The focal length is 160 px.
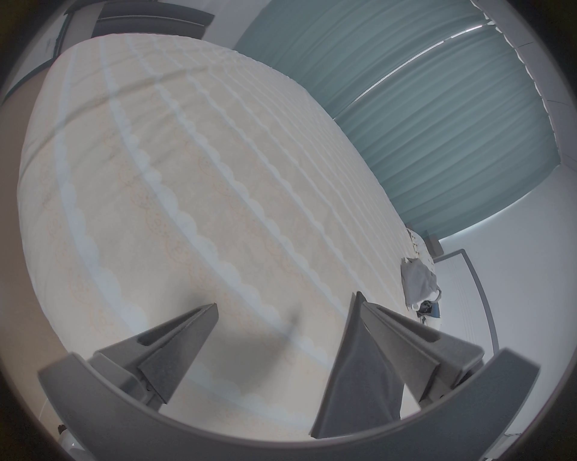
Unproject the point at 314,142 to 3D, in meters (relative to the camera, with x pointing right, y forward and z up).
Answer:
(0.076, 0.406, 0.252)

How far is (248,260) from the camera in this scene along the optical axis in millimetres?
145

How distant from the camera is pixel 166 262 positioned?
97mm

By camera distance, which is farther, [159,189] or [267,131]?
[267,131]

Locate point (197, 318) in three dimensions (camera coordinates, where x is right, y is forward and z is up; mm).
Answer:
(-47, 67, -45)

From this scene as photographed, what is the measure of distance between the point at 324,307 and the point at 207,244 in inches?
6.17

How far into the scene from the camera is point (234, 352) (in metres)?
0.100

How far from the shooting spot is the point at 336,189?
0.359 m

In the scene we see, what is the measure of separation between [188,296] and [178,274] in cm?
1.8

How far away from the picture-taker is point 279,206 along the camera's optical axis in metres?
0.205

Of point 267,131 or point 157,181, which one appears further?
point 267,131

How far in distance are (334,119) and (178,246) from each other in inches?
65.50

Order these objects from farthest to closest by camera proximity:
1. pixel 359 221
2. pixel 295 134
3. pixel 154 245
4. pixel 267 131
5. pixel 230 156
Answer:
pixel 359 221
pixel 295 134
pixel 267 131
pixel 230 156
pixel 154 245

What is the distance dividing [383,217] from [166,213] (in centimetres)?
74.3

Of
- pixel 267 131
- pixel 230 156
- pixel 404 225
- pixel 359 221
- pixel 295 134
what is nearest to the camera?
pixel 230 156

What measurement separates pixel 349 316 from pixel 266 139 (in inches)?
12.79

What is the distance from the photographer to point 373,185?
803 mm

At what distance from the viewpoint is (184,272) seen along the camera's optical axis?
4.07 inches

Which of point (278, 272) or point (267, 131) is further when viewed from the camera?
point (267, 131)

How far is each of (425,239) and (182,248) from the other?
2027 mm

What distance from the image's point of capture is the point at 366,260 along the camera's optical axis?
1.045ft

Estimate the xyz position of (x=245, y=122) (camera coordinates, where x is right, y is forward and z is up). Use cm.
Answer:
(-7.4, 23.4, 19.0)

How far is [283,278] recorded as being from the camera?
6.43 inches
